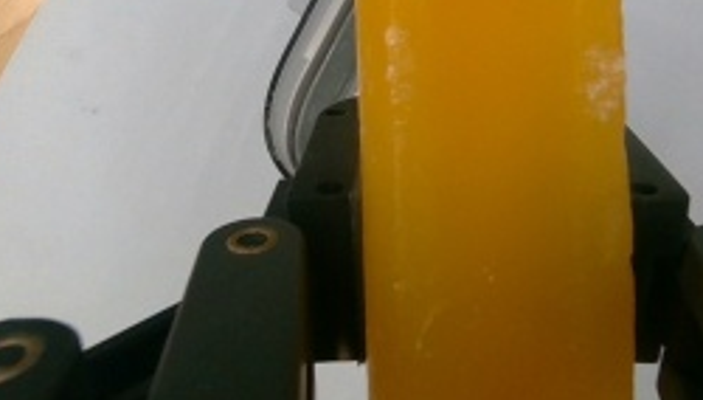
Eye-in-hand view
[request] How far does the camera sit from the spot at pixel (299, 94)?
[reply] Around 20.7 cm.
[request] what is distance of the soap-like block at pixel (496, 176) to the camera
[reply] Around 7.5 cm.
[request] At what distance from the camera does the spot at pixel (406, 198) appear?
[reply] Around 7.6 cm.
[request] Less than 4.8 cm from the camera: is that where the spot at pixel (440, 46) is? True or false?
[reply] False.
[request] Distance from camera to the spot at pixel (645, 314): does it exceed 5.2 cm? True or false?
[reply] True.
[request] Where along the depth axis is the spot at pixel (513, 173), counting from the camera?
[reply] Around 7.5 cm.
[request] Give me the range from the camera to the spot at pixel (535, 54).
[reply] Around 7.4 cm.
